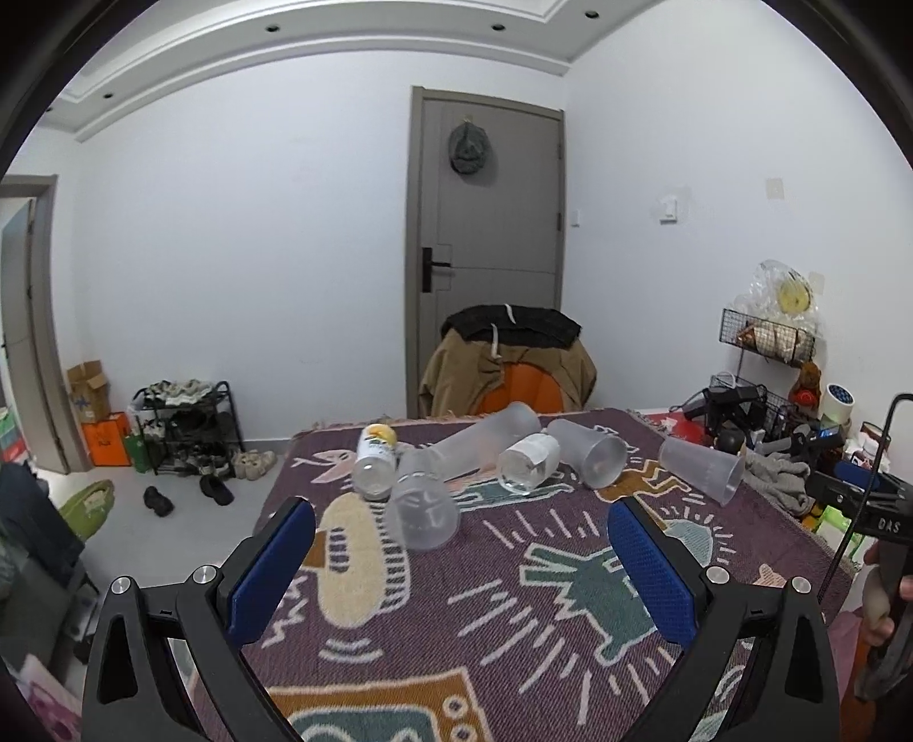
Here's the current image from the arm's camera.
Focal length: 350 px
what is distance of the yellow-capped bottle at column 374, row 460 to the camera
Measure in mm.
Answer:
467 mm
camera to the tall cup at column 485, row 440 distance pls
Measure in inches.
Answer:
21.5 in
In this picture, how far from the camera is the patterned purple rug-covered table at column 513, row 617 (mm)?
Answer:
298 mm
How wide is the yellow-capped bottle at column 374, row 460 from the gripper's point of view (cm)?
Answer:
5.8 cm
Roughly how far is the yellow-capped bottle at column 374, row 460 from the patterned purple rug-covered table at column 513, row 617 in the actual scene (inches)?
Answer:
10.8 in
